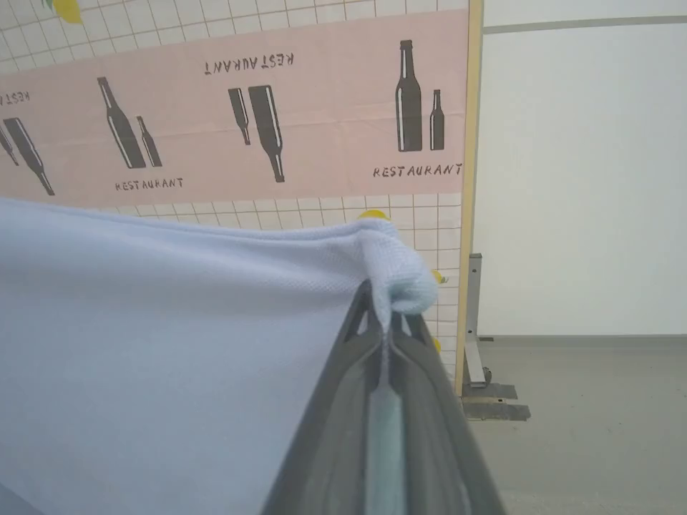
which one is more distant the surface at x=603, y=262 or the surface at x=338, y=51
surface at x=603, y=262

I need to know if the surface at x=144, y=106 is closer than 90 centimeters to the camera. (yes/no)
Yes

What's the z-distance of the surface at x=388, y=26 from the camera (cm)? Number only.
51.7

Check: the surface at x=55, y=170 nearer than 120 centimeters to camera? (yes/no)
Yes

